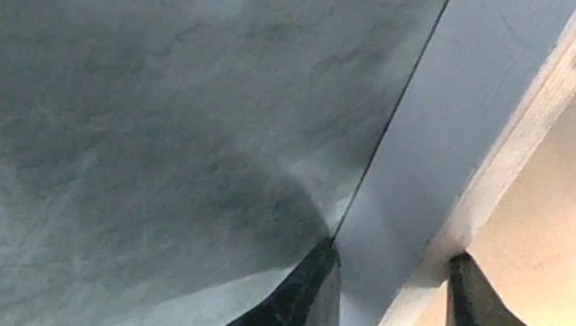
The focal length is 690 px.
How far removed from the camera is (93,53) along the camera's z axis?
82mm

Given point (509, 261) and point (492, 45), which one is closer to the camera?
point (492, 45)

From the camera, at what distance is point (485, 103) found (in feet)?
0.337

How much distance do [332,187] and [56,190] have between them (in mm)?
53

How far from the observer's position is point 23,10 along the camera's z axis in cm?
7.4

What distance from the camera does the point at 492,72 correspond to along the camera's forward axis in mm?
100

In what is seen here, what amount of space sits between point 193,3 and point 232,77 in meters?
0.015

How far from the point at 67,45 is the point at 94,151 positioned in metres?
0.018

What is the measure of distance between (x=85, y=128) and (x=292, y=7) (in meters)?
0.030

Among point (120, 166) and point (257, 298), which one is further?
point (257, 298)

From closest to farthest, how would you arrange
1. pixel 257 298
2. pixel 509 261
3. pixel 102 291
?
pixel 102 291 < pixel 257 298 < pixel 509 261

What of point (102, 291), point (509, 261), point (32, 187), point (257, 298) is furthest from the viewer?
point (509, 261)

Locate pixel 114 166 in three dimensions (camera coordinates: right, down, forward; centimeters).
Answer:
(-2.2, 0.1, 9.8)

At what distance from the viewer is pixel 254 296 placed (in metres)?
0.151

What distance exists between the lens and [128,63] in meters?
0.086

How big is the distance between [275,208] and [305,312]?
0.028 meters

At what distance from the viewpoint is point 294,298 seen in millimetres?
111

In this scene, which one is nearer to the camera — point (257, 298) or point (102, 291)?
point (102, 291)

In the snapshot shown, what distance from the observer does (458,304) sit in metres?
0.106

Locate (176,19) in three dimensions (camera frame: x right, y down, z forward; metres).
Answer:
(-0.012, -0.016, 0.084)

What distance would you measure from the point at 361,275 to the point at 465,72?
56mm

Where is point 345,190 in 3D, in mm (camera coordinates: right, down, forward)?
(12, 6, 136)

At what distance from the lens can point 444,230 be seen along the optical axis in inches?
4.79
